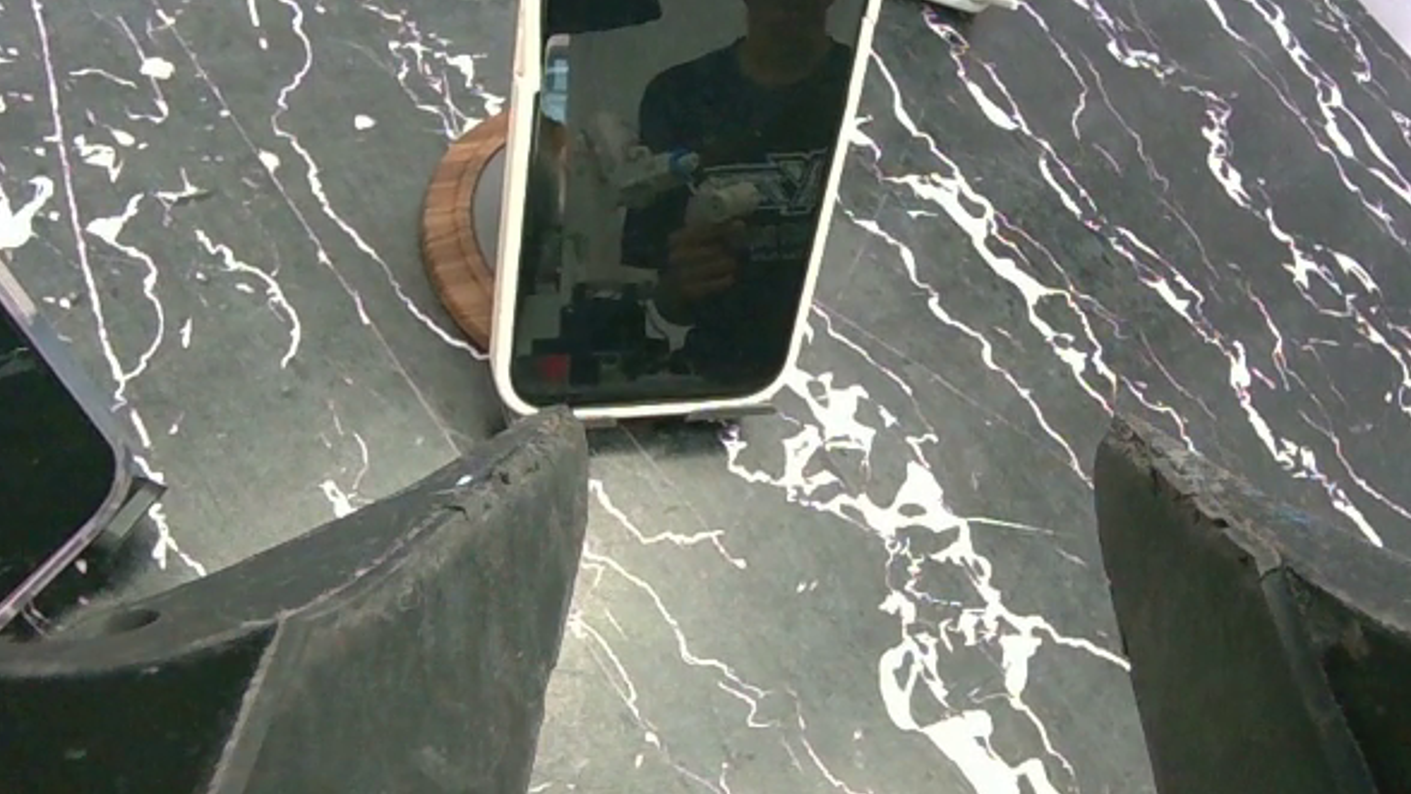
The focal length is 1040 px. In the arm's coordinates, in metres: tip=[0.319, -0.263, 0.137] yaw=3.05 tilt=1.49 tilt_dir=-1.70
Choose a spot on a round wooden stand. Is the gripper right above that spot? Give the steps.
Round wooden stand: pixel (452, 253)
Going straight down, the gripper lands at: (603, 655)
Gap right in the image ≈ -0.055 m
Gap up in the image ≈ 0.092 m
Image right, in the arm's axes = (cos(yaw), sin(yaw)) = (cos(3.05), sin(3.05)) = (-0.996, 0.091)
Image up, in the arm's axes = (-sin(yaw), cos(yaw)) = (-0.091, -0.996)
Move = gap right × image right + gap up × image up = -0.055 × (-0.996, 0.091) + 0.092 × (-0.091, -0.996) = (0.046, -0.097) m
Goal = tip + move = (0.319, -0.263) + (0.046, -0.097) = (0.365, -0.360) m
Length of the move = √(0.046² + (-0.097)²) = 0.107 m
Lined up (within 0.02 m)? 0.107 ≥ 0.02, so no
